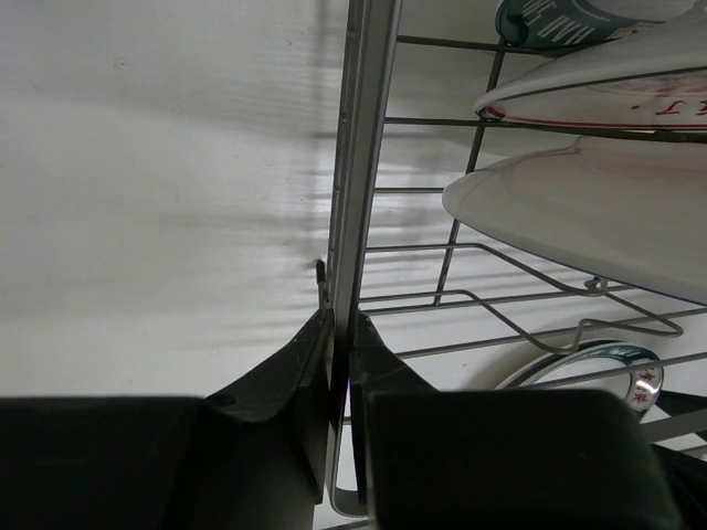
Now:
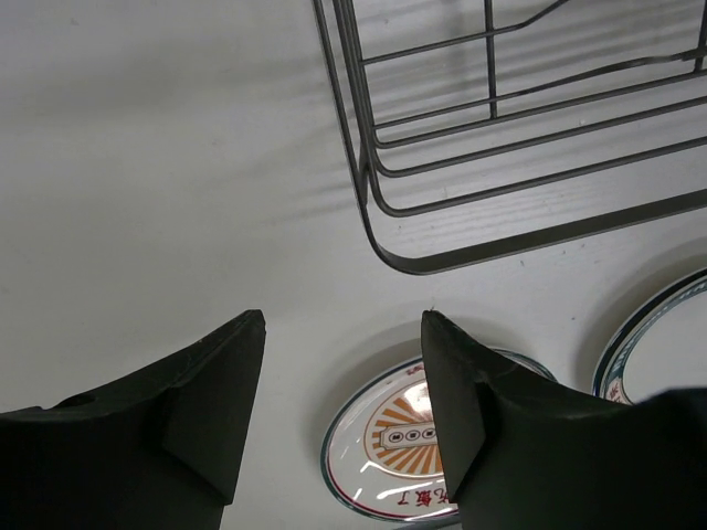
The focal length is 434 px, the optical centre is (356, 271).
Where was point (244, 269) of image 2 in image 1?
[118, 252]
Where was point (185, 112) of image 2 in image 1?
[81, 17]
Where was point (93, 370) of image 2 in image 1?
out of view
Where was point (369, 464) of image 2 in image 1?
hidden
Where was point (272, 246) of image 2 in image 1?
[164, 232]
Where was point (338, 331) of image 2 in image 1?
[221, 345]
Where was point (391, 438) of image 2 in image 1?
hidden
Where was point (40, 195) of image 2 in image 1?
out of view
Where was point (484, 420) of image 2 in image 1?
on the gripper
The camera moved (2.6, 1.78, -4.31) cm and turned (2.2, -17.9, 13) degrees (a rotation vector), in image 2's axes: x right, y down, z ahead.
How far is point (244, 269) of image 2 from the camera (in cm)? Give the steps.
Match in image 1: (118, 252)
Lens distortion: small
With the camera's turn undone = (118, 252) rotated by (-2.2, 17.9, -13) degrees = (275, 304)
Shift in y = 304 − 269 = 35 px
Pixels from centre = 304 − 271 = 33 px
Depth = (focal length × move down − pixels from centre × move ahead) ÷ shift = (434 × 1.78 − 33 × (-4.31)) ÷ 35 = (772.52 − (-142.23)) ÷ 35 = 914.75 ÷ 35 = 26.1 cm
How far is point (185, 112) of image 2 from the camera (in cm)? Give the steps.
Match in image 1: (81, 17)
Lens distortion: small
With the camera's turn undone = (81, 17) rotated by (-2.2, 17.9, -13) degrees = (208, 116)
Shift in x = 208 − 185 = 23 px
Pixels from centre = 208 − 356 = -148 px
Depth = (focal length × move right − pixels from centre × move ahead) ÷ shift = (434 × 2.6 − (-148) × (-4.31)) ÷ 23 = (1128.4 − 637.88) ÷ 23 = 490.52 ÷ 23 = 21.3 cm
